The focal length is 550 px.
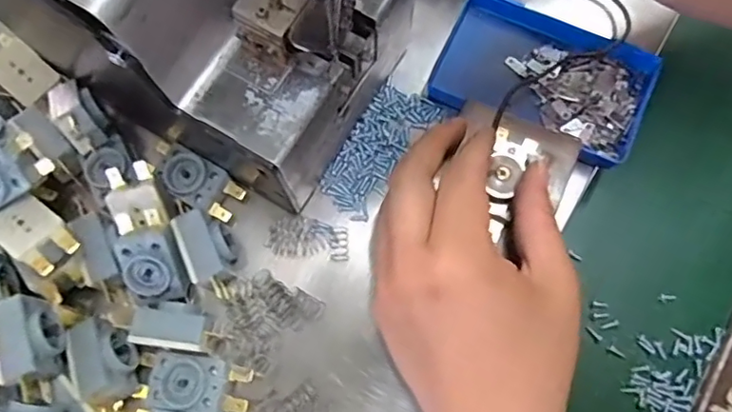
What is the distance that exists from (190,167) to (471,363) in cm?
17.6

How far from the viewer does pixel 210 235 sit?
281 millimetres

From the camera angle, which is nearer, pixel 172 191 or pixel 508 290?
pixel 508 290

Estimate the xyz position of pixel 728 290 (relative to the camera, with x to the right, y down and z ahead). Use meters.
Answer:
(0.202, 0.047, 0.313)

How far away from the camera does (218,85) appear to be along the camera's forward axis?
24.0cm

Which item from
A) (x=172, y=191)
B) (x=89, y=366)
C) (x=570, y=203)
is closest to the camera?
(x=89, y=366)

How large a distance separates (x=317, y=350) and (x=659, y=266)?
0.20 meters

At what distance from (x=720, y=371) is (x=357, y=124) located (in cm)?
23.7

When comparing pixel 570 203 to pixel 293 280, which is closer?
pixel 293 280

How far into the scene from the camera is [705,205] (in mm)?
329

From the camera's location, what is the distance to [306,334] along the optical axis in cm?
28.5

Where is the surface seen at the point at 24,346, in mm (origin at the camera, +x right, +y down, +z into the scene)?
(-152, 63, 241)

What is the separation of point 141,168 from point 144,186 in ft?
0.04

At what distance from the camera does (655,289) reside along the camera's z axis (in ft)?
1.03

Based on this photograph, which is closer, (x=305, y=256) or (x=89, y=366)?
(x=89, y=366)

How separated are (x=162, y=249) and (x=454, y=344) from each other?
148 mm

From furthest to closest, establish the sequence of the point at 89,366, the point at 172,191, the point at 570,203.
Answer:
the point at 570,203 > the point at 172,191 > the point at 89,366

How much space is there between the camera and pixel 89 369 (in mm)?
255

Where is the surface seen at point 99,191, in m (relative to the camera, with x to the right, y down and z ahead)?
(-0.147, -0.008, 0.298)

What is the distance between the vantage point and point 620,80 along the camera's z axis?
0.31 m

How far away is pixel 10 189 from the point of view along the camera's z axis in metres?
0.27

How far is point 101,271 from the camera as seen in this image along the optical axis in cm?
27.4

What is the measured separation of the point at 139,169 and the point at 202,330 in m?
0.09
